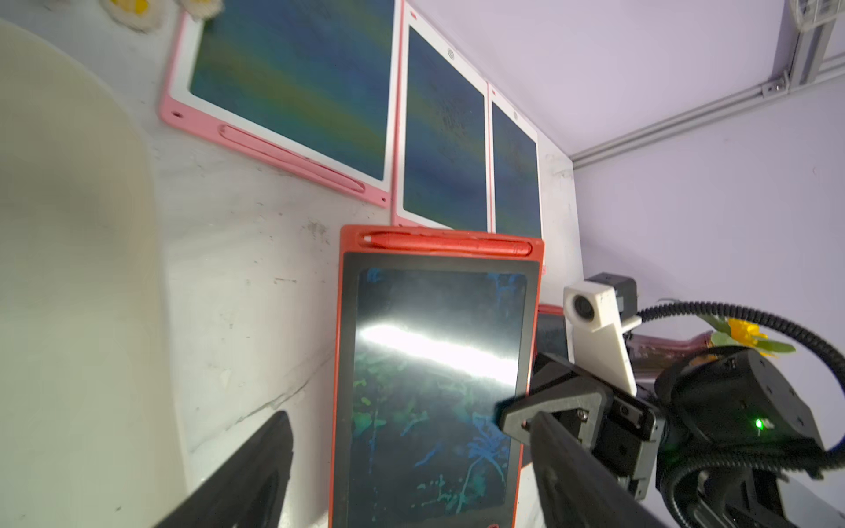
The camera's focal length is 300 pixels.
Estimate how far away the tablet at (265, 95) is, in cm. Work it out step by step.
True span ≈ 20.8 cm
Opposite edges: (164, 89), (395, 103)
Span in the image = √((395 − 164)² + (103 − 89)²) = 231 px
Distance = focal length × true span ÷ span in the image = 300 × 20.8 ÷ 231 = 27.0 cm
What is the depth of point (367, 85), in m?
0.314
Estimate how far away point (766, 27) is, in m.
0.469
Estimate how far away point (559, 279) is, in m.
0.622
